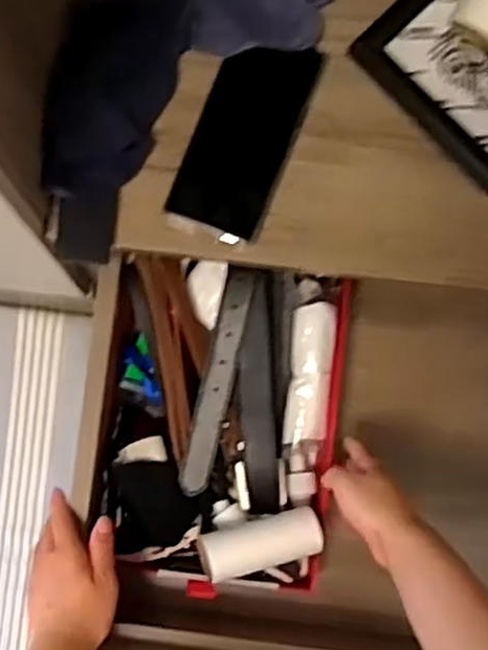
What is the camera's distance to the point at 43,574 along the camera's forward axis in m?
0.569

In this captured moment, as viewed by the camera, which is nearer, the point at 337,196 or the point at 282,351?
the point at 337,196

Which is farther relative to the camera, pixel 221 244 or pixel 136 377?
pixel 136 377

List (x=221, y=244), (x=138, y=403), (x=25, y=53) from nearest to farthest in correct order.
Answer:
(x=25, y=53)
(x=221, y=244)
(x=138, y=403)

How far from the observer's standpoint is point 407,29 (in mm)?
619

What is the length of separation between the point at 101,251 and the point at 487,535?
1.548 feet

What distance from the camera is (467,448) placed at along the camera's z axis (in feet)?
2.508

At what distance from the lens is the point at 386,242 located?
61.7 centimetres

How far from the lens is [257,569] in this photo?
24.57 inches

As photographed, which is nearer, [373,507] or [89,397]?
[373,507]

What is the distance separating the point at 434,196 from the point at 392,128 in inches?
2.41

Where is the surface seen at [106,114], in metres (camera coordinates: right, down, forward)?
(-0.102, -0.151, 0.572)

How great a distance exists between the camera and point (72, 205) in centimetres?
58.5

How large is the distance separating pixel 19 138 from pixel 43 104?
0.052m

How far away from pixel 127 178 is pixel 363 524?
32.1cm

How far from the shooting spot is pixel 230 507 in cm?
66.3

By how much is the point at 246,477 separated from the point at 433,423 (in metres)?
0.223

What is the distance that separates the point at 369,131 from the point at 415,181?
2.07 inches

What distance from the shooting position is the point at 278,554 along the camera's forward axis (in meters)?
0.629

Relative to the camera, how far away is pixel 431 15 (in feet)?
2.024

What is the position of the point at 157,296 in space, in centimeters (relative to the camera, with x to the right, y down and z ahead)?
(-7.6, -2.2, 66.1)

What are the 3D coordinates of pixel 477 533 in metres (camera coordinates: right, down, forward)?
(0.234, 0.212, 0.756)

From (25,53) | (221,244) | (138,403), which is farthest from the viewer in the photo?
(138,403)
